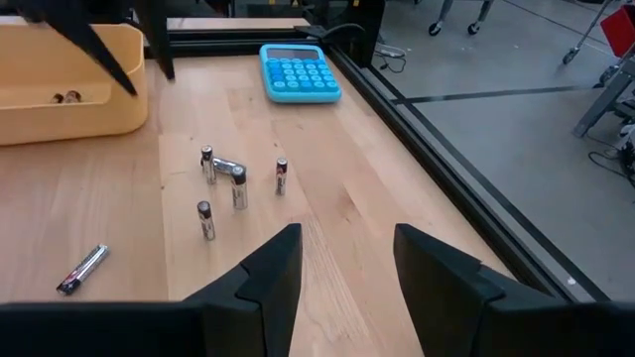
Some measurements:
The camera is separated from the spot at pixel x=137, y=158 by 34.5 cm.
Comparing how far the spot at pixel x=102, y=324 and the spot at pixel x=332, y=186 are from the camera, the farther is the spot at pixel x=332, y=186.
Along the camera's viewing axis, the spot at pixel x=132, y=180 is 32.0 cm out.
